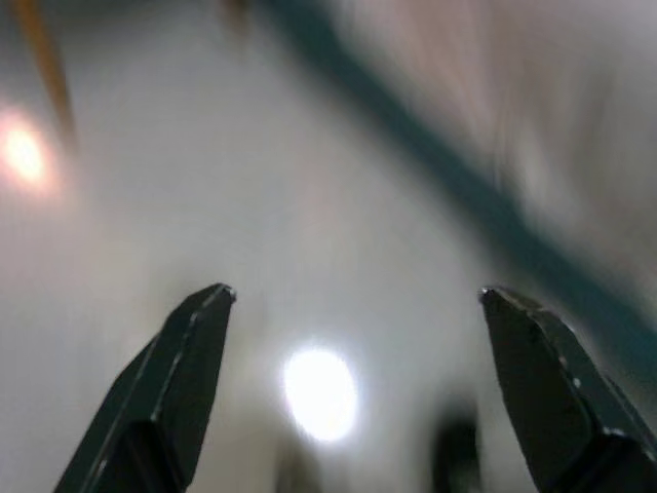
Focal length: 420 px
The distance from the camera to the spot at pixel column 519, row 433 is 0.09 m.
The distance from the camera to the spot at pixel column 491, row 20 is 0.43 m.
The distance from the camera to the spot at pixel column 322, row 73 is 0.84 m.
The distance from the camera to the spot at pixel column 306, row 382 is 0.62 m.
